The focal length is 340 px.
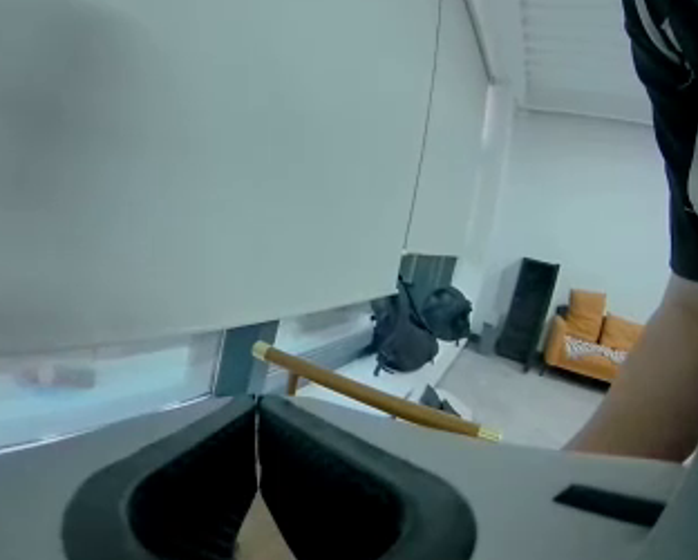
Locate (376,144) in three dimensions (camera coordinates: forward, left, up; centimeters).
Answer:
(107.5, -10.5, 44.0)

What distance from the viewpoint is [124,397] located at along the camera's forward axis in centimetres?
75.2

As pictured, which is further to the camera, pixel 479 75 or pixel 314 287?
pixel 479 75

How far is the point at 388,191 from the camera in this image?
1.23 meters

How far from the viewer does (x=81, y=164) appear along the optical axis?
32.9cm

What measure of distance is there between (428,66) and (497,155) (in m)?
2.03

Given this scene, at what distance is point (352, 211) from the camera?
3.358 feet

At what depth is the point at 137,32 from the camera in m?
0.33

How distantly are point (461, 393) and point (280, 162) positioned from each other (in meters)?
2.45

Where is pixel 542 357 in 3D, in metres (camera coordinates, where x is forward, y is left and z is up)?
(3.744, -2.170, -0.876)

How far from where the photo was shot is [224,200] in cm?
57.2

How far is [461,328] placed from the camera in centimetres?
244.5

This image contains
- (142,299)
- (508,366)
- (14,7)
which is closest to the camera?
(14,7)

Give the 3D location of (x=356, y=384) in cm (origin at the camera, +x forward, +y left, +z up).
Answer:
(52.7, -1.5, -16.0)

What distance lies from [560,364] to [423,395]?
2.68m

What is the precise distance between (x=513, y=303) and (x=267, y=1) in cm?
392.1

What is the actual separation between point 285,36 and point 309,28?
102mm

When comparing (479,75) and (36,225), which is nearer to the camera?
(36,225)

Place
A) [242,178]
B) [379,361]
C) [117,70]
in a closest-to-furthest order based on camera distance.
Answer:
[117,70] → [242,178] → [379,361]

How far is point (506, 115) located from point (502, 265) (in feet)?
5.36

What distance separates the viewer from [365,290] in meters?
1.27

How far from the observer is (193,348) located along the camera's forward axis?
35.17 inches
